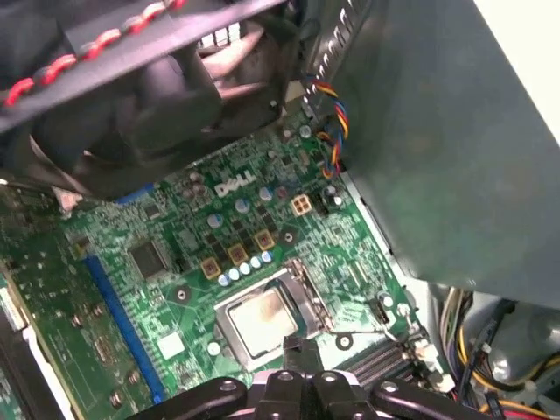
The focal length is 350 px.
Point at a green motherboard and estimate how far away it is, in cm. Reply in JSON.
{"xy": [246, 251], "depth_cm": 21.8}
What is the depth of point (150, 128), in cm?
11.6
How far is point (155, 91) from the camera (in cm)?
10.8
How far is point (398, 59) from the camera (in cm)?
13.1
